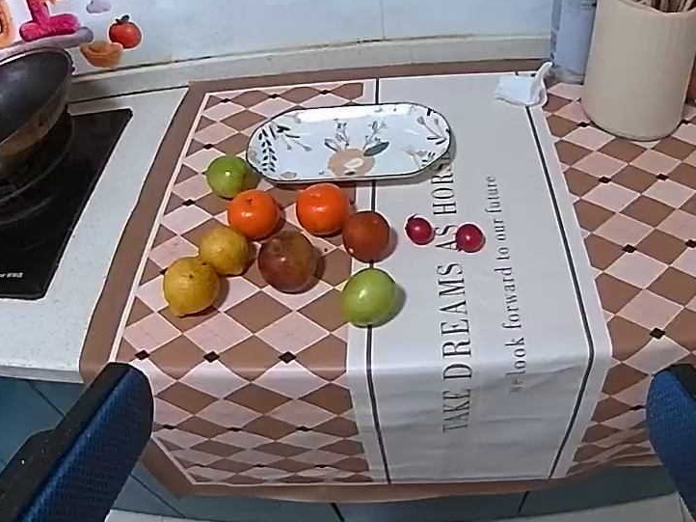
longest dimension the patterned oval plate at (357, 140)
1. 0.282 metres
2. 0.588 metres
1.
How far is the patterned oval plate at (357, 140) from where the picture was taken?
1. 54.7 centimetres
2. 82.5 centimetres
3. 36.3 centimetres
2.
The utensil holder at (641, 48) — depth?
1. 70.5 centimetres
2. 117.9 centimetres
1.
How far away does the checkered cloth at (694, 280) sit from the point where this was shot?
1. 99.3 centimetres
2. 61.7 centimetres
2.
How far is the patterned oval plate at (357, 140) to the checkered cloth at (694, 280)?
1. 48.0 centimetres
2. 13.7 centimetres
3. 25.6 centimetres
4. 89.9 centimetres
1.
